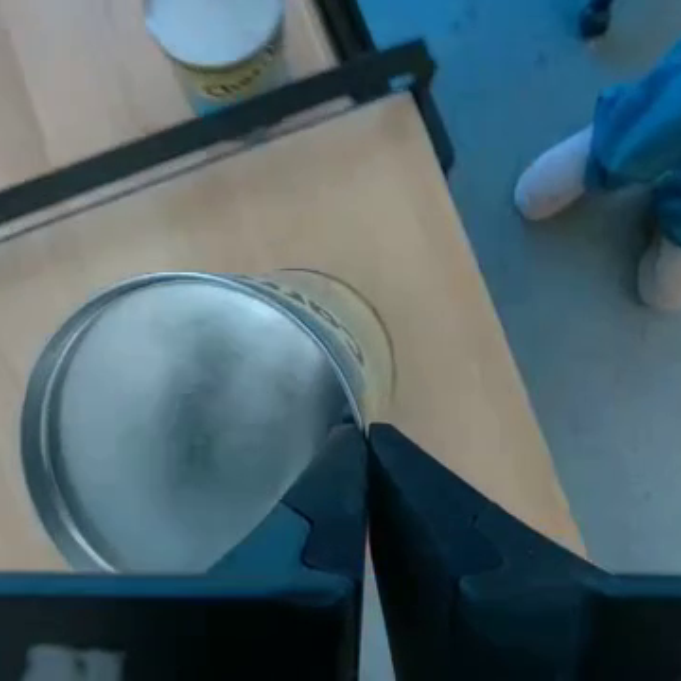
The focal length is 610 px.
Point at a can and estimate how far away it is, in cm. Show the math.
Pixel: (218, 36)
Edge pixels: (169, 56), (282, 56)
Apparent size = 282 - 169 = 113 px
Real size ~ 5.8 cm
Distance = focal length * real size / apparent size = 610 * 5.8 / 113 = 31.3 cm
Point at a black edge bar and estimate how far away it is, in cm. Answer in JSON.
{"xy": [400, 67], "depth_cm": 20.8}
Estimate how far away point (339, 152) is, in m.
0.237
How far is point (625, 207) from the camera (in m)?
1.208
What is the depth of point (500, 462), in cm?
23.0
